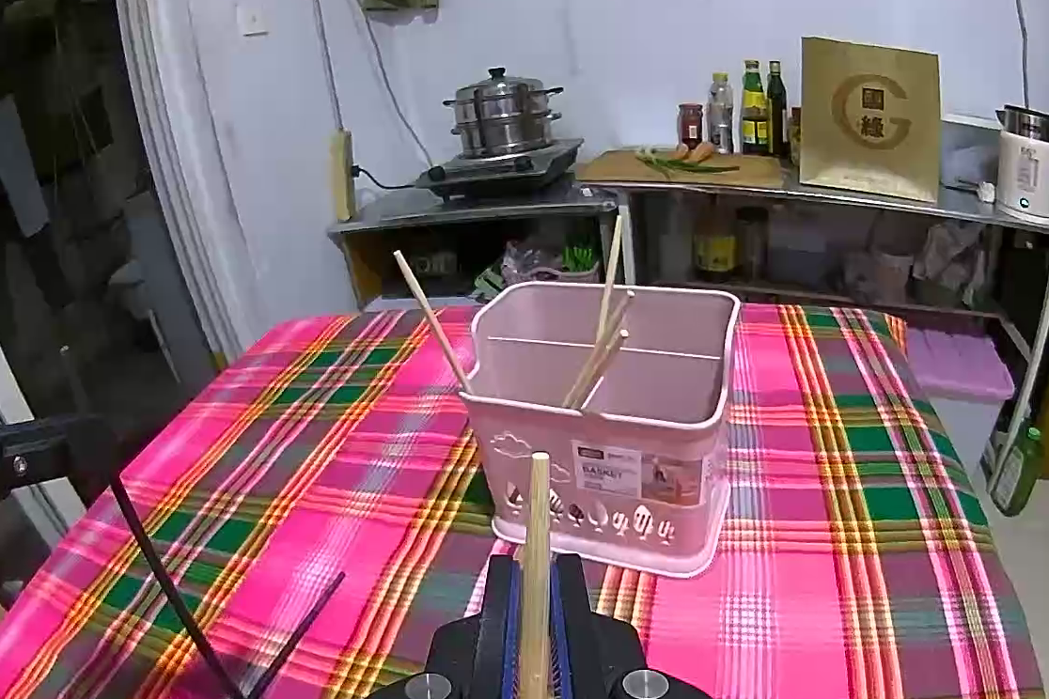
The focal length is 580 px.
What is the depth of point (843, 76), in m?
0.813
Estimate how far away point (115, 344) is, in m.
2.660
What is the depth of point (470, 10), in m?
1.353
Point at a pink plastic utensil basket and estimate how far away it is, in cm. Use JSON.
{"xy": [638, 457], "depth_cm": 29.3}
